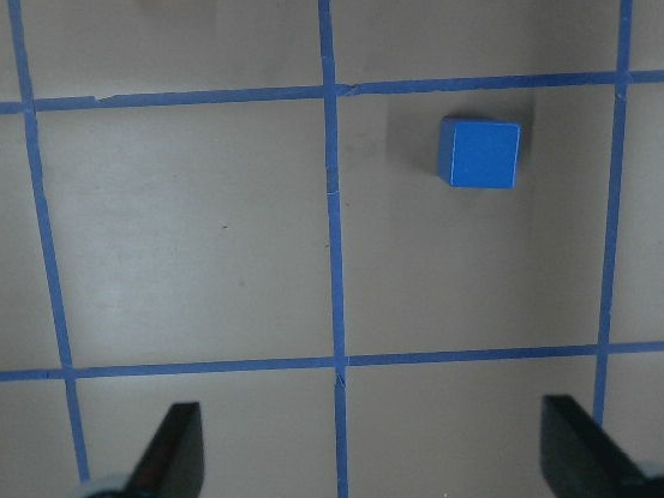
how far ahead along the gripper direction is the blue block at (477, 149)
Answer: Around 0.261 m forward.
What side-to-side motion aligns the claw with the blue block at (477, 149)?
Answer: About 0.099 m right, I think.
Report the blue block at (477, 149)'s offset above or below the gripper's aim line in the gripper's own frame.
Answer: Shift 0.080 m up.
